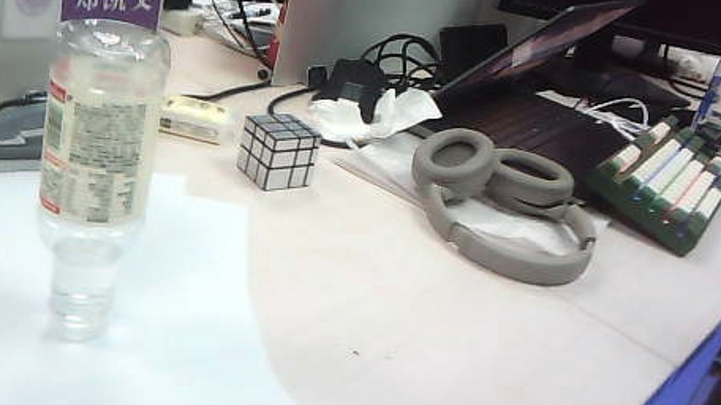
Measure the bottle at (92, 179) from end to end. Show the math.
True size ≈ 20.5 cm
Edge pixels: (67, 339), (117, 20)
Size in the image = √((117 − 67)² + (339 − 20)²) = 323 px
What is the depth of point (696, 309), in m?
0.672
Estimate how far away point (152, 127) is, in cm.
41.1
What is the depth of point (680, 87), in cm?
152.6
